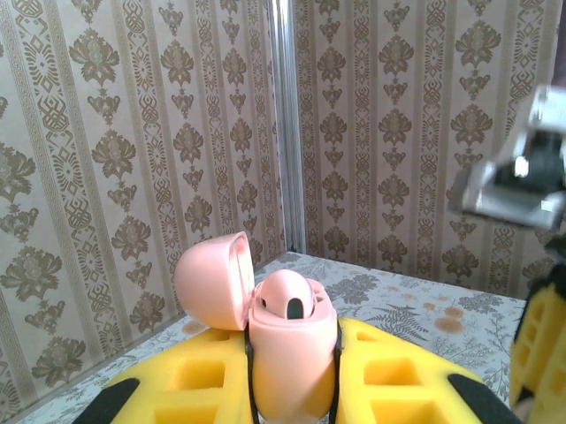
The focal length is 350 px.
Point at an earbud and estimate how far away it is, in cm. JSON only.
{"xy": [286, 296], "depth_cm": 7.5}
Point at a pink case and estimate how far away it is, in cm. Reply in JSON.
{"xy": [294, 349], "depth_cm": 7.0}
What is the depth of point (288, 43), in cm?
77.8
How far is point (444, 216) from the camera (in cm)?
69.2
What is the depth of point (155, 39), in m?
0.551
